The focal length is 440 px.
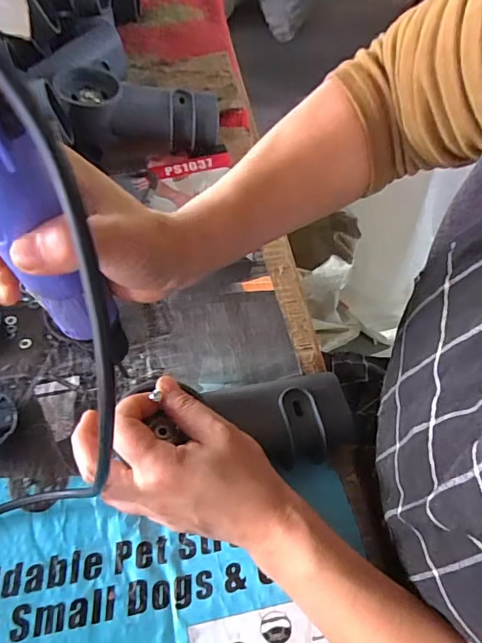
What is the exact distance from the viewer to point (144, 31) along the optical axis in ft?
2.28

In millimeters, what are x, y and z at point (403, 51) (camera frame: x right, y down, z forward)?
(89, -140, 297)

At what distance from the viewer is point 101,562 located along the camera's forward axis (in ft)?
0.86

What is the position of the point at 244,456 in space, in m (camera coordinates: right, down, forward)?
(0.002, 0.082, 0.247)

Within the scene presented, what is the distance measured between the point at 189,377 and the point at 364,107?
0.21 m

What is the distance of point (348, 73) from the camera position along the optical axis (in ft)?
1.04

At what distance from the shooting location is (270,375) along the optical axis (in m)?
0.36

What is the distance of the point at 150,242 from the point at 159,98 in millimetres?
336

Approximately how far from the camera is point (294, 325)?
1.284 ft

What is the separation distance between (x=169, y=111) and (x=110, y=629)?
0.49 m

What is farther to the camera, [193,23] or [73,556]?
[193,23]

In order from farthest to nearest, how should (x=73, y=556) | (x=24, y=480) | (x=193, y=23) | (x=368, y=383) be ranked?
(x=193, y=23)
(x=368, y=383)
(x=24, y=480)
(x=73, y=556)

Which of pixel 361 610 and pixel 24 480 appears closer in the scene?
pixel 361 610

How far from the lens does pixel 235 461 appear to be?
0.24 metres

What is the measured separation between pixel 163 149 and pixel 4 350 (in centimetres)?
28.6

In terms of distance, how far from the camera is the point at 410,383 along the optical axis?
0.24 meters

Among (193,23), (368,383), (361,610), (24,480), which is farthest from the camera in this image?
(193,23)

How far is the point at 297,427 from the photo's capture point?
302 mm

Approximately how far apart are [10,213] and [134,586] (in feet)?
0.74

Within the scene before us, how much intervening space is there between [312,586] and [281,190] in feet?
0.78

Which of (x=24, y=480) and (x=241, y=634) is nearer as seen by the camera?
(x=241, y=634)

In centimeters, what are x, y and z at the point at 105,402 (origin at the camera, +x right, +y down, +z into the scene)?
(-5.8, 3.7, 18.2)

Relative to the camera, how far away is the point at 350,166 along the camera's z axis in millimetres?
320
